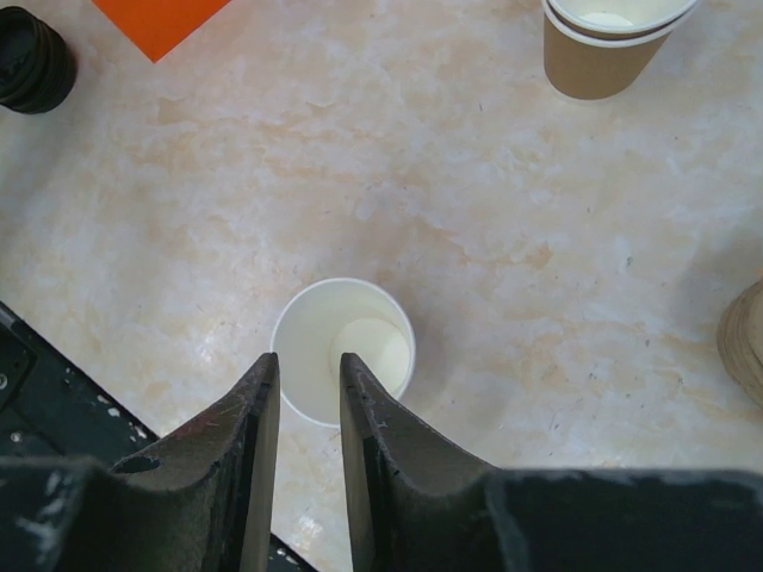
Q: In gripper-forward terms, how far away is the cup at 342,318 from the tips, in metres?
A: 0.146 metres
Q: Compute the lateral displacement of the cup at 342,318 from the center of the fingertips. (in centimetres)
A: right: 1.8 centimetres
